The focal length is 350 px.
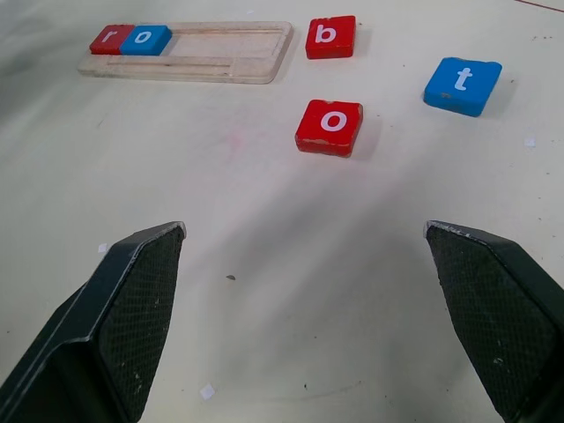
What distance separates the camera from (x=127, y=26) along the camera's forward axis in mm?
282

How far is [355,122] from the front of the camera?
17.9 cm

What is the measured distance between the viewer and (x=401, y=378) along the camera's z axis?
0.119 m

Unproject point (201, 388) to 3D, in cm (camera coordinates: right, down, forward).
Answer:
(-3.0, 7.0, 13.7)

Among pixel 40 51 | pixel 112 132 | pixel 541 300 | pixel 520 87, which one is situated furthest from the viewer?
pixel 40 51

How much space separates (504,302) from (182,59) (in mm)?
257

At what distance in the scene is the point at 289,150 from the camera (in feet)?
0.622

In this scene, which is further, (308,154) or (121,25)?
(121,25)

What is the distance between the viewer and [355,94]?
198 mm

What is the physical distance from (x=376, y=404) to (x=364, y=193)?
0.088 meters

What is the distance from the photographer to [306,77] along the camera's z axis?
0.714 feet

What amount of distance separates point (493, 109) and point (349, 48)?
9.0cm

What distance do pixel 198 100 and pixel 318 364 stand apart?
0.180 metres

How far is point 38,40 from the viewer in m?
0.327

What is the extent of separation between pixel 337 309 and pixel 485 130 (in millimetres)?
111

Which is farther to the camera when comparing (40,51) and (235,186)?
(40,51)

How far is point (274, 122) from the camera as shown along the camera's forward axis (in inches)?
8.02

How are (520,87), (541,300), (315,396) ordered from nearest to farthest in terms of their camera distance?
(541,300)
(315,396)
(520,87)

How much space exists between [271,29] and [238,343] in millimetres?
211

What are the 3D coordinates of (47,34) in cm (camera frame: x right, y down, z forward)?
(-22.1, -16.9, 32.9)

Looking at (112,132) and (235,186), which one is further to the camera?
(112,132)

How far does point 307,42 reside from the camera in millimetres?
223

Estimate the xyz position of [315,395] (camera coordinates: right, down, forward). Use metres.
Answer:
(0.014, 0.067, 0.126)
